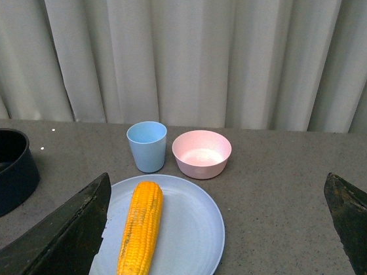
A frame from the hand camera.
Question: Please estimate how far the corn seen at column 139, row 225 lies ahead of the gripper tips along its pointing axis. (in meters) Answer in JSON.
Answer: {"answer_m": 0.166}

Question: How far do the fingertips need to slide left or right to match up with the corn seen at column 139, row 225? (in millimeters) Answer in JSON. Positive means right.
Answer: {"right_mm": -80}

